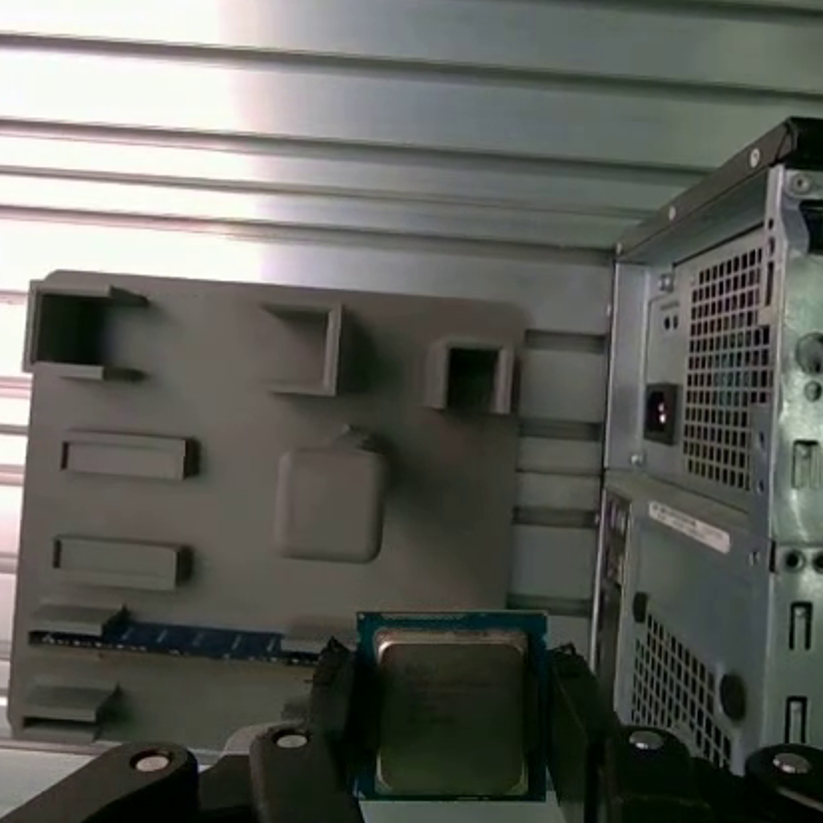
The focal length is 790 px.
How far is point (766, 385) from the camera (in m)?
0.200
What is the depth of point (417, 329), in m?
0.353
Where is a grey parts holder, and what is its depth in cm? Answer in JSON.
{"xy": [194, 495], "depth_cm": 35.1}
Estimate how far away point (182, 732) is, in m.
0.349
